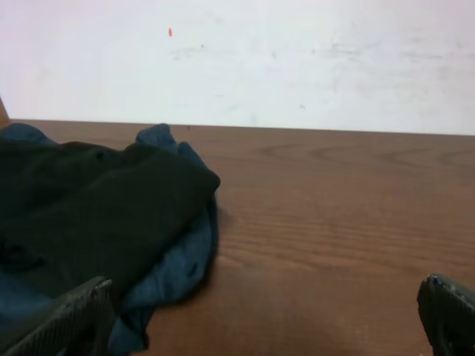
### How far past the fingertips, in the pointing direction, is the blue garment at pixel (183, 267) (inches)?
4.9 in.

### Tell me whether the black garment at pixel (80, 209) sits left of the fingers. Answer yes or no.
Yes.

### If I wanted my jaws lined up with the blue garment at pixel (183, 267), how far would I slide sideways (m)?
Left: 0.067 m.

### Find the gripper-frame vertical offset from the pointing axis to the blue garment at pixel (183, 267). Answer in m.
Down: 0.101 m.

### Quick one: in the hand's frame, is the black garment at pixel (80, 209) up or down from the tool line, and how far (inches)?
Down: 2.1 in.

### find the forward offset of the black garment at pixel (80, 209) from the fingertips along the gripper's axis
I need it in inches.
5.3 in.

